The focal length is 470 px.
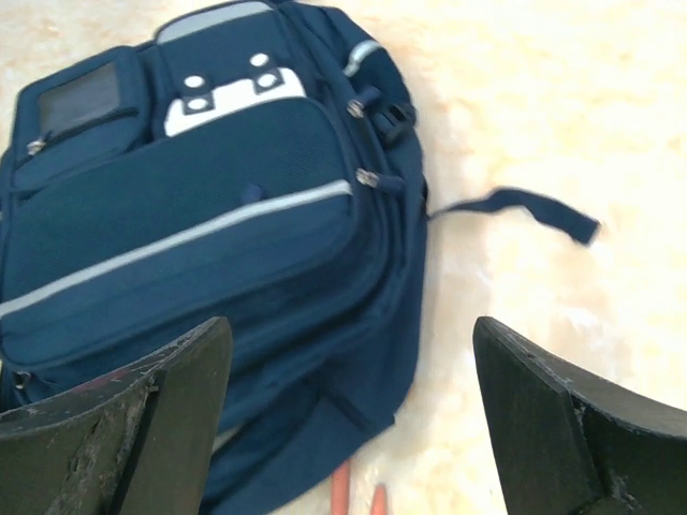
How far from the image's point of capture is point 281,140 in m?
0.319

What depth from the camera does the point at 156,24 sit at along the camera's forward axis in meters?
0.582

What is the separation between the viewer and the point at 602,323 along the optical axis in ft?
1.107

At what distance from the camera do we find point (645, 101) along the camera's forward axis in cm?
40.5

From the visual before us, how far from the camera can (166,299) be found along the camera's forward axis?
267 mm

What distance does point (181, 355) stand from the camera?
0.352 feet

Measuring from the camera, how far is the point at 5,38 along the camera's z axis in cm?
63.0

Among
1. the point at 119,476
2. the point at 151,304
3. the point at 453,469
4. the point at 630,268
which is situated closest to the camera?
the point at 119,476

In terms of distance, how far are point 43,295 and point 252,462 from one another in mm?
163

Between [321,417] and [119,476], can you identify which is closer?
[119,476]

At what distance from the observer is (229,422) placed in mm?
258

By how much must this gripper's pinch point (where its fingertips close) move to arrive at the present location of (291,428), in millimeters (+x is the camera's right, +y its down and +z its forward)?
(-33, 79, 124)

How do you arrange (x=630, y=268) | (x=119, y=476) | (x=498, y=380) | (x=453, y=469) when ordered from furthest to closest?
(x=630, y=268) → (x=453, y=469) → (x=498, y=380) → (x=119, y=476)

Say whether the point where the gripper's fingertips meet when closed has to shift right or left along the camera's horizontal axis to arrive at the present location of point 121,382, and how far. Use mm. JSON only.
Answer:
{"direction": "left", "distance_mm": 46}

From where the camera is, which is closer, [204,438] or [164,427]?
[164,427]

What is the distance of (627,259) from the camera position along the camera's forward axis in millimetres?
353

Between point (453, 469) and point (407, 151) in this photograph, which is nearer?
point (453, 469)

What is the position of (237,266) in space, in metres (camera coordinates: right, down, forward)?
(-0.060, 0.005, 0.269)

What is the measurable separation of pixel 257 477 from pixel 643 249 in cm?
32.7

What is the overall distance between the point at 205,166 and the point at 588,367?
0.307 m

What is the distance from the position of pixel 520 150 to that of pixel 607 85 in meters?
0.109

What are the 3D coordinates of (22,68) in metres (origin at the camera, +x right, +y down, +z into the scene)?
(-0.402, -0.237, 0.596)

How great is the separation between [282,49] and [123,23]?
1.054 ft

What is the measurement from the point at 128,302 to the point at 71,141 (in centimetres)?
19.0

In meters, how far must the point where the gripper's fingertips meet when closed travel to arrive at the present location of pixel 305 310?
0.121

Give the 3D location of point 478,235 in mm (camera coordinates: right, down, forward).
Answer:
(113, -18, 386)

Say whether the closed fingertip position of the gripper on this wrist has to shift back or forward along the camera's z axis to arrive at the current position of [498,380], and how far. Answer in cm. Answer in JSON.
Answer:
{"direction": "back", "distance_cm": 2.9}
